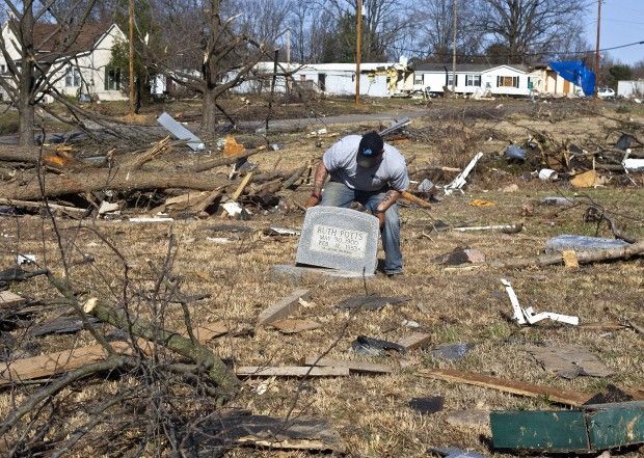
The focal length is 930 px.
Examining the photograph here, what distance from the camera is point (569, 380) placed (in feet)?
19.7

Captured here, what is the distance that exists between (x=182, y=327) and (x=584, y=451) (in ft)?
11.1

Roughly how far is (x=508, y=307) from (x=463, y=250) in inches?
96.4

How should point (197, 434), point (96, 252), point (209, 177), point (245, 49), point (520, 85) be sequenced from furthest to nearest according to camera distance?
point (520, 85)
point (245, 49)
point (209, 177)
point (96, 252)
point (197, 434)

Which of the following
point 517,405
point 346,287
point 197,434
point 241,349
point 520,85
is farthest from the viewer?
point 520,85

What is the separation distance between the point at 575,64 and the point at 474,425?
77.9 metres

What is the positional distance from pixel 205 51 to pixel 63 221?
16609mm

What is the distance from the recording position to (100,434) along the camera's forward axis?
4.47m

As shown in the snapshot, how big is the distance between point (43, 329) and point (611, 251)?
605cm

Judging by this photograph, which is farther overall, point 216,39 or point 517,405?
point 216,39

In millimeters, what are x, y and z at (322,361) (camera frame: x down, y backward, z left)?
(890, -6238, -3)

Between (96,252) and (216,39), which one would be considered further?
(216,39)

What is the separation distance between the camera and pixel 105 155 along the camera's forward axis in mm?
19312

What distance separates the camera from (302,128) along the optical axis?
105 ft

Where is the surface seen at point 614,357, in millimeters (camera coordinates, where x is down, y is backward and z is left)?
(897, -6488, -2037)

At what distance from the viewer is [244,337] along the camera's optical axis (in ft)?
22.8

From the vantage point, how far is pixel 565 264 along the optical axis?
32.3 ft

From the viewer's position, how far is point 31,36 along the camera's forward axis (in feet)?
69.2

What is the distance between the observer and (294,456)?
15.4 feet

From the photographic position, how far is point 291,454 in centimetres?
470

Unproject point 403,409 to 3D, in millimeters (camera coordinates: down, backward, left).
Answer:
(1049, -5406, -473)

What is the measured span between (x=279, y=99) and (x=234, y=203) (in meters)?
32.1
